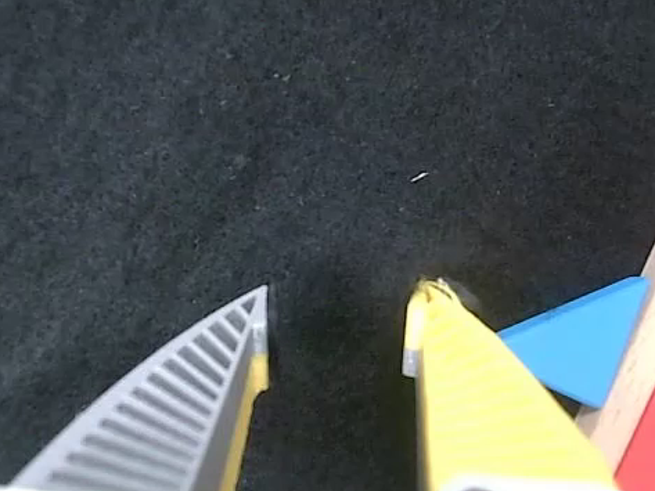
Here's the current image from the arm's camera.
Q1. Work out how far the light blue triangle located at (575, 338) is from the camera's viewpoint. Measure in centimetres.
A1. 15.3 cm.

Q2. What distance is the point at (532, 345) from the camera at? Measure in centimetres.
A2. 15.1 cm.

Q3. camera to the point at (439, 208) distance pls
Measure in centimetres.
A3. 15.3 cm.

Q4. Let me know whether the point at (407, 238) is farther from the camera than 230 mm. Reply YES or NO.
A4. NO.

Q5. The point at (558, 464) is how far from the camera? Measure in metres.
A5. 0.090 m.

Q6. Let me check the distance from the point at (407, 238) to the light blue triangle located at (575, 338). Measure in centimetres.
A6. 4.6 cm.

